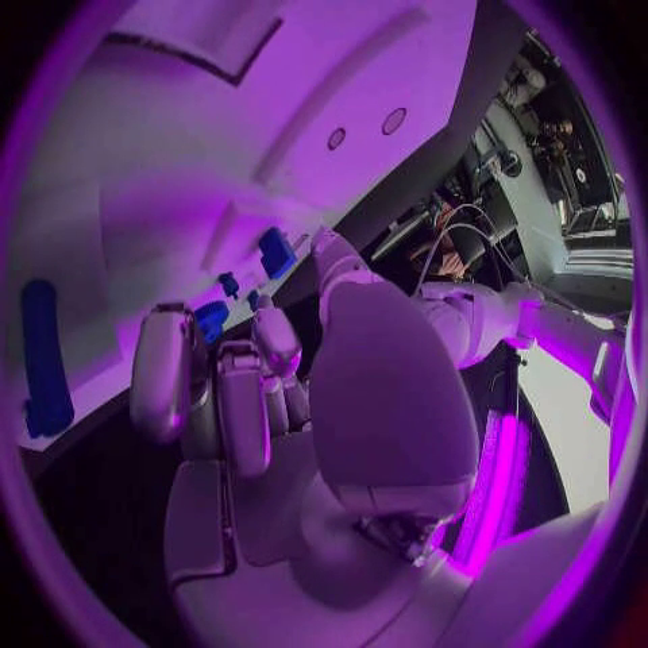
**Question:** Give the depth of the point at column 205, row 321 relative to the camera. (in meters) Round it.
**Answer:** 0.15

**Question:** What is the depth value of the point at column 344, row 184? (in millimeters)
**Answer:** 131

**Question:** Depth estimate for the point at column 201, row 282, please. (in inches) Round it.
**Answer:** 5

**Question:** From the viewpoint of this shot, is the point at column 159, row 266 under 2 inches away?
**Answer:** nope

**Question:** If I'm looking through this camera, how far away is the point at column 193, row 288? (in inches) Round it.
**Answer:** 5

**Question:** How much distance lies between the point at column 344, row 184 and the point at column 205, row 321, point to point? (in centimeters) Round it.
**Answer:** 16

